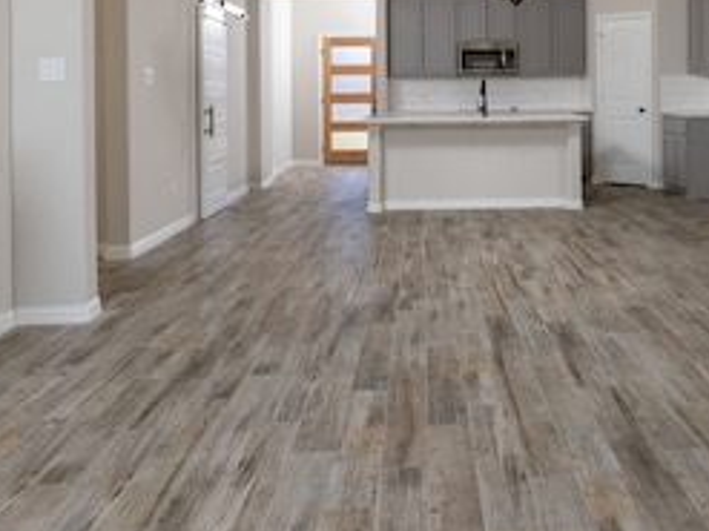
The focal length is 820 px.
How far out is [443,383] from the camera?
131 inches

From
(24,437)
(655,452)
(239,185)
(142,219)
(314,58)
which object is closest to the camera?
(655,452)

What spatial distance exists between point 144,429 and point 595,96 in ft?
25.5

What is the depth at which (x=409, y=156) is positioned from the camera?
7.86 meters

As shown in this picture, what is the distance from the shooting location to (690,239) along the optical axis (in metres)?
6.01

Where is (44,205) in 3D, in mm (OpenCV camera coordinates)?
(-1505, -334, 4356)

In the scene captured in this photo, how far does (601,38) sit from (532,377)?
23.3 feet

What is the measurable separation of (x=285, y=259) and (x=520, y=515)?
3.79 metres

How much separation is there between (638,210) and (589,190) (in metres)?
1.53

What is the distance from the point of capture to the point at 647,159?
9.05 meters

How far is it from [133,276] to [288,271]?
0.96m

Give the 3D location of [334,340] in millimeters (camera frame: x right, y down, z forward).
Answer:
(-66, 328, 3983)

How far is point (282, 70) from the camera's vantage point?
475 inches

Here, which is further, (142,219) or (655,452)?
(142,219)

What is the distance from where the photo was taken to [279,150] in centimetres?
1201

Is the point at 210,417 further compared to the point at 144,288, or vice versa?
the point at 144,288

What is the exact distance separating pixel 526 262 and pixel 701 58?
14.2 ft

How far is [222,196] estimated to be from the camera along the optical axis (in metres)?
8.40

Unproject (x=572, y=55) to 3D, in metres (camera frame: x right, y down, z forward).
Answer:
(2.71, -2.59, 9.57)

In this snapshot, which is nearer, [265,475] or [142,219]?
[265,475]

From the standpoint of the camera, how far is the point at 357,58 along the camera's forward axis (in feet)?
41.9

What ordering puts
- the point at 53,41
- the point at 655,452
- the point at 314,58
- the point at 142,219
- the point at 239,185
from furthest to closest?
the point at 314,58
the point at 239,185
the point at 142,219
the point at 53,41
the point at 655,452

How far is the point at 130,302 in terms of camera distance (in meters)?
4.85
